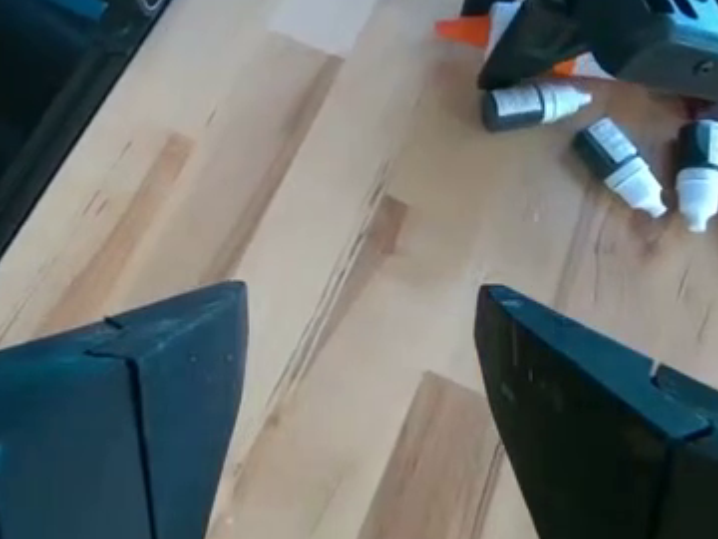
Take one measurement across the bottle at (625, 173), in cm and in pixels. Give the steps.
True size ≈ 4.8 cm
Edge pixels: (588, 127), (659, 216)
Size in pixels = √((659 − 588)² + (216 − 127)²) = 114 px
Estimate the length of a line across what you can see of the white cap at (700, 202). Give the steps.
True size ≈ 2.7 cm
Edge pixels: (700, 168), (700, 232)
Size in pixels = 232 − 168 = 64 px
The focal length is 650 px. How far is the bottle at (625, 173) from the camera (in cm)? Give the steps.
Distance = focal length × true size ÷ size in pixels = 650 × 4.8 ÷ 114 = 27.4 cm
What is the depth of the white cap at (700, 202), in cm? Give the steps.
Distance = focal length × true size ÷ size in pixels = 650 × 2.7 ÷ 64 = 27.4 cm
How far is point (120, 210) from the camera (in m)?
0.29
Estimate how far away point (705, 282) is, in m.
0.27
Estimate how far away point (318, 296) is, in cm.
27.2
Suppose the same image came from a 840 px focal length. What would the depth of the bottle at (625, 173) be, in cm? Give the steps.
Distance = focal length × true size ÷ size in pixels = 840 × 4.8 ÷ 114 = 35.4 cm
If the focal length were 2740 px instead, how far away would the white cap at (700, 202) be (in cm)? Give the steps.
Distance = focal length × true size ÷ size in pixels = 2740 × 2.7 ÷ 64 = 115.6 cm
